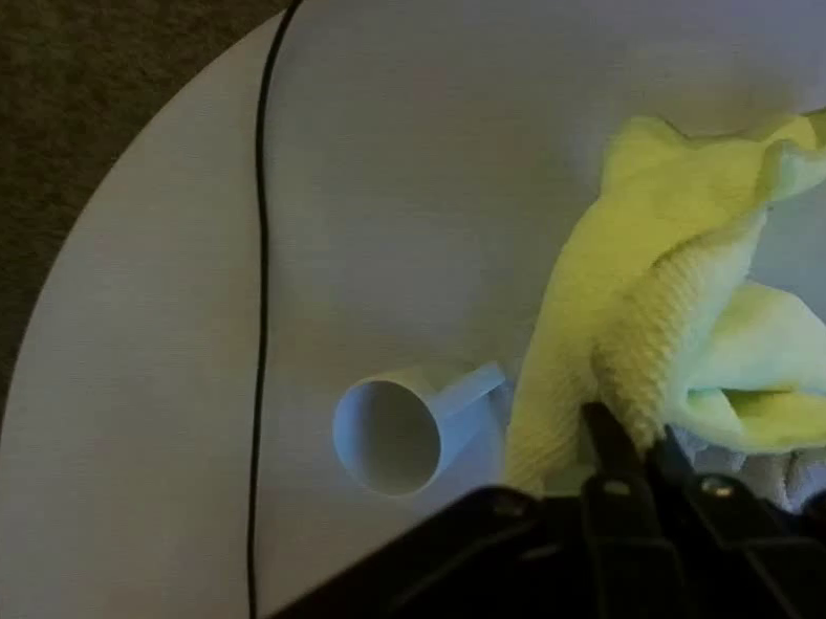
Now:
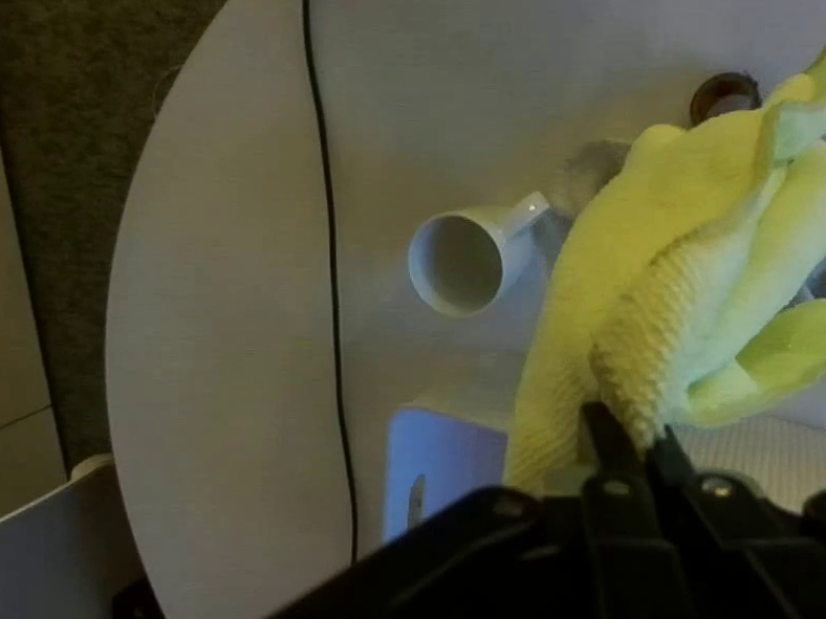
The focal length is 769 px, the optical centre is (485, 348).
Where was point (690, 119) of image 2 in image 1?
hidden
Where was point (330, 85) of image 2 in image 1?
[280, 200]
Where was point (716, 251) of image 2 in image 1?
moved
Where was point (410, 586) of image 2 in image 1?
on the gripper
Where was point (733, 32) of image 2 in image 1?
hidden
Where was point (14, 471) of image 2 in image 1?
out of view
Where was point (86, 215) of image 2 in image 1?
[40, 264]
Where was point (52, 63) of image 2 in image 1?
[27, 107]
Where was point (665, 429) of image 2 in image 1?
on the gripper
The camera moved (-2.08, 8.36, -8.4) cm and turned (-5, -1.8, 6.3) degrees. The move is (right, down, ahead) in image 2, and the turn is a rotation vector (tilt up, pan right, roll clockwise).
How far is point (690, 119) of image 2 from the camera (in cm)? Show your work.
In image 1: hidden, so can't triangulate
Estimated depth ≈ 58.8 cm
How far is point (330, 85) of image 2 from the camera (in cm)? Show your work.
In image 1: (280, 200)
Lens distortion: small
Without the rotation = (280, 200) rotated by (5, 1.8, -6.3) degrees = (283, 153)
Disparity in y = 153 − 85 = 68 px
Pixels from centre = 153 − 348 = -195 px
Depth = (focal length × move down − pixels from centre × move ahead) ÷ disparity = (769 × 8.36 − (-195) × (-8.4)) ÷ 68 = (6428.84 − 1638) ÷ 68 = 4790.84 ÷ 68 = 70.5 cm
